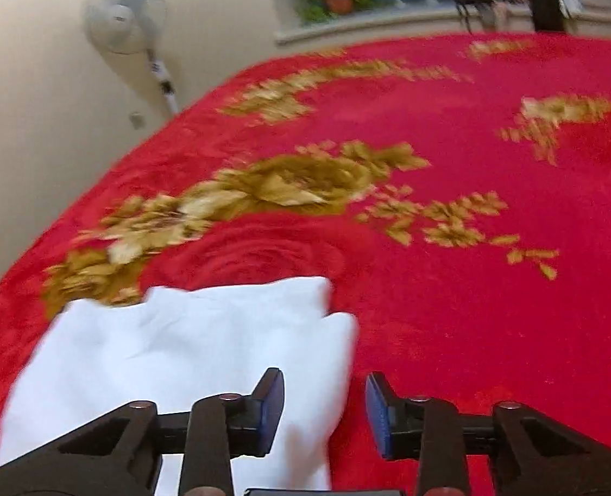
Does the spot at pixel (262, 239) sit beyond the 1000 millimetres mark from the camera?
no
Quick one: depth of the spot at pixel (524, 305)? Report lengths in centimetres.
26.0 centimetres
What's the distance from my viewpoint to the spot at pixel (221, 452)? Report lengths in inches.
2.7 inches
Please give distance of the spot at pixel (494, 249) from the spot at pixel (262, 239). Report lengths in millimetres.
225 millimetres
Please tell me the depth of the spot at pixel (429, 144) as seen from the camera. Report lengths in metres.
0.513 metres
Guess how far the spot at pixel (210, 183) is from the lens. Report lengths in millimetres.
582 millimetres
